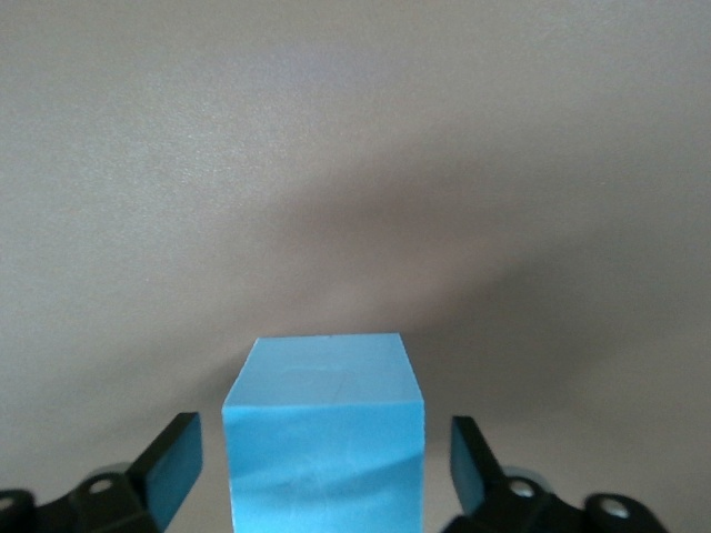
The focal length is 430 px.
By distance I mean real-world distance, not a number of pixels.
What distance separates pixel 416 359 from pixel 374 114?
0.104m

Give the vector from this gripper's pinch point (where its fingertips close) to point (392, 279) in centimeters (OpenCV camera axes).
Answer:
(2.5, -5.5, 1.7)

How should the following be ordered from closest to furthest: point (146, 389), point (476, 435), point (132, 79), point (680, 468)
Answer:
point (476, 435)
point (132, 79)
point (146, 389)
point (680, 468)

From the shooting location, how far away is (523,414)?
0.644ft

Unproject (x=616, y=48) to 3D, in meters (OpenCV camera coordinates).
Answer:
(0.101, -0.086, 0.167)

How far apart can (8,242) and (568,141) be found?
9.01 inches

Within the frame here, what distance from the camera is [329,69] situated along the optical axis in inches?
6.47

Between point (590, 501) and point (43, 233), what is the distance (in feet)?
0.672

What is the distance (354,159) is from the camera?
6.74 inches

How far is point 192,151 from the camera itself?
0.168 m

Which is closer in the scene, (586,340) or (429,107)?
(429,107)

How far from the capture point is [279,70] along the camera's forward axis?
0.536 ft

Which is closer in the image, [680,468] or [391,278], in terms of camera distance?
[391,278]

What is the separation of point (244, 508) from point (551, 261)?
14.9 cm

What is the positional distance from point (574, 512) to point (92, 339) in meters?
0.183

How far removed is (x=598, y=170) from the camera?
6.93 inches

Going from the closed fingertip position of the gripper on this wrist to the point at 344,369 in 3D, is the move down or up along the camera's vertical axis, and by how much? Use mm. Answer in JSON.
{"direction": "up", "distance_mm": 24}

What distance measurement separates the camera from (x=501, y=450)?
7.84 inches

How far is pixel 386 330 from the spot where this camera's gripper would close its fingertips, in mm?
45

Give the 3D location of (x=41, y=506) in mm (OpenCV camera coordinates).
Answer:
(-78, 59, 105)

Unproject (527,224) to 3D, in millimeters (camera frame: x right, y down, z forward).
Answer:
(70, -18, 179)

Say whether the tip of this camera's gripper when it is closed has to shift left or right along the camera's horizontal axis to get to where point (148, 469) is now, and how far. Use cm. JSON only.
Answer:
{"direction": "left", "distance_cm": 4.5}

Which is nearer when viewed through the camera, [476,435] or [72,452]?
[476,435]

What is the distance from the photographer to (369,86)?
0.166m

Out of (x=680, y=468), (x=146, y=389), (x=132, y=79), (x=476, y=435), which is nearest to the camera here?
(x=476, y=435)

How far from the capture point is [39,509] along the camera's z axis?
10.4 centimetres

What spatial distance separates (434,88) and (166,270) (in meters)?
0.130
